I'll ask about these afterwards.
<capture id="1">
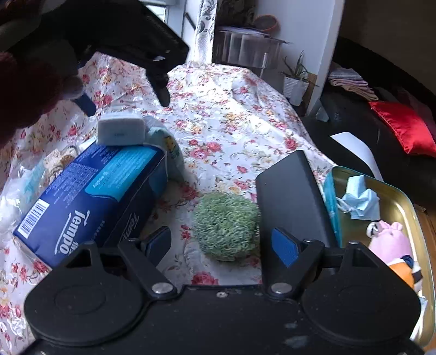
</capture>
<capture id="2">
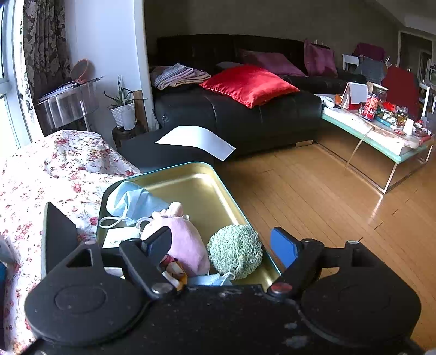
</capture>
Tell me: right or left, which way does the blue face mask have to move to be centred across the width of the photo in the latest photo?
Right
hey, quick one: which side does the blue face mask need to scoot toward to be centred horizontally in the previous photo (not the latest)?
Left
